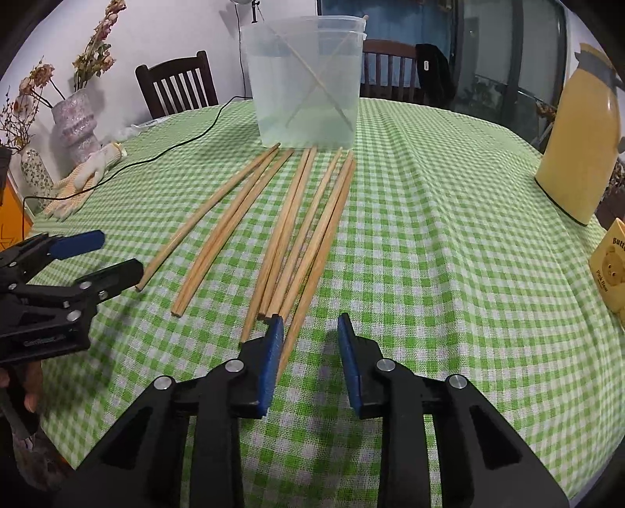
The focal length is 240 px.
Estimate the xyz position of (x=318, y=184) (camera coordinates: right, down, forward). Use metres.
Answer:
(0.007, -0.073, 0.228)

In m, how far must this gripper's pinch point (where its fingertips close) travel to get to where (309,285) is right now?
0.028

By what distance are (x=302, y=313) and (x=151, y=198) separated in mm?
239

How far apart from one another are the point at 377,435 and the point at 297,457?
0.040 m

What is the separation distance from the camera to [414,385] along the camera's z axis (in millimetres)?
64

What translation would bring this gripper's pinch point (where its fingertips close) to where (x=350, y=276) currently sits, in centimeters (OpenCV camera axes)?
(2.5, -2.5, 2.6)

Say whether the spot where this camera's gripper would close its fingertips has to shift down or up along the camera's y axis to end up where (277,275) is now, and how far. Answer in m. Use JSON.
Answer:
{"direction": "up", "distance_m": 0.026}

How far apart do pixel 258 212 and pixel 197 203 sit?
0.075 meters

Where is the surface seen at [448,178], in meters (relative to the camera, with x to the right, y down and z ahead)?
(0.163, -0.095, 0.240)

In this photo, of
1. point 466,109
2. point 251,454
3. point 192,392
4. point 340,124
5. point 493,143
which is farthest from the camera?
point 466,109

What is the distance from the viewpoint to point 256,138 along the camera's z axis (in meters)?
0.325

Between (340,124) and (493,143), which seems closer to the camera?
(340,124)

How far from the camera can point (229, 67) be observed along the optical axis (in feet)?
3.903

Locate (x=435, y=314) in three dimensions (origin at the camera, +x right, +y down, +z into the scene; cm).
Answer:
(7.8, 3.5, 13.2)

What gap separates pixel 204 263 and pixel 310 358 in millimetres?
101

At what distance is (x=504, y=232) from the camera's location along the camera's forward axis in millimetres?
178

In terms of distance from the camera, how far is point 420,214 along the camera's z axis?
19.2 cm

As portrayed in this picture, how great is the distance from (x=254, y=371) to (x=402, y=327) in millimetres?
92

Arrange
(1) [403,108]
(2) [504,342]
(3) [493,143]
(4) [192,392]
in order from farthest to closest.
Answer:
(1) [403,108] > (3) [493,143] > (2) [504,342] > (4) [192,392]

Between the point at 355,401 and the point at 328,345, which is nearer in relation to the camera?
the point at 355,401

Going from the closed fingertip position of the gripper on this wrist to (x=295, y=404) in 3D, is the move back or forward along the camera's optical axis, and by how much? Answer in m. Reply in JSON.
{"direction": "back", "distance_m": 0.025}

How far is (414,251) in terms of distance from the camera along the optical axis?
16.8 cm

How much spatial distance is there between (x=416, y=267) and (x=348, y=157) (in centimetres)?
16.8

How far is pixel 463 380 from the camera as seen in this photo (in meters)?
0.062

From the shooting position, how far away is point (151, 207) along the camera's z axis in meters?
0.225

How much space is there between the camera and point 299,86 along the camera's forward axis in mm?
228

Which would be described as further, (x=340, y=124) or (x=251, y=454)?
(x=340, y=124)
